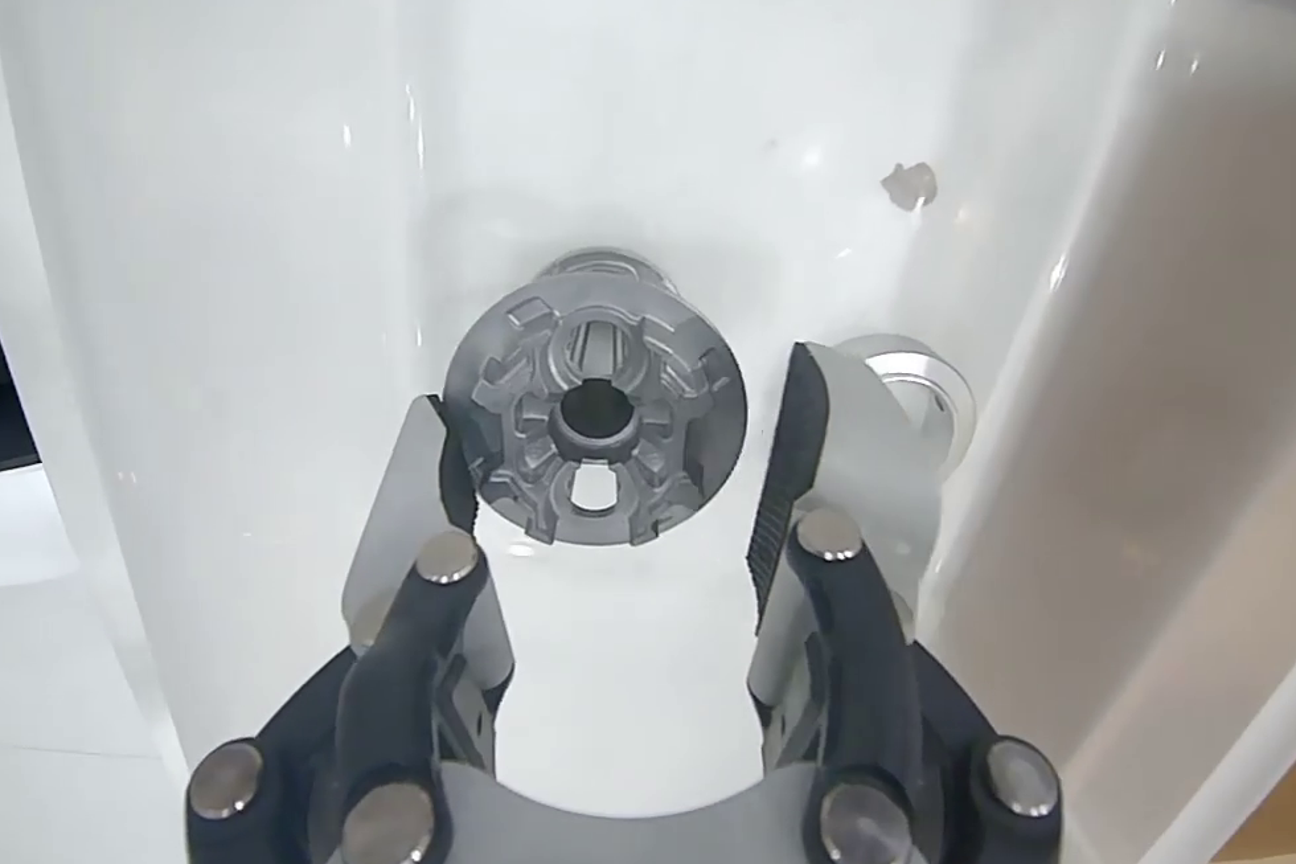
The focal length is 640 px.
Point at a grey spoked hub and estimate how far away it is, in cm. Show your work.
Position in the image: (598, 435)
Edge pixels: (496, 303), (691, 514)
Apparent size = √((691 - 496)² + (514 - 303)²) = 287 px
Physical size ≈ 5.3 cm
Distance = focal length × physical size / apparent size = 640 × 5.3 / 287 = 11.8 cm
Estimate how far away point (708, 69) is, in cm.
14.7
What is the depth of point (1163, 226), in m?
0.139
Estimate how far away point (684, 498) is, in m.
0.119
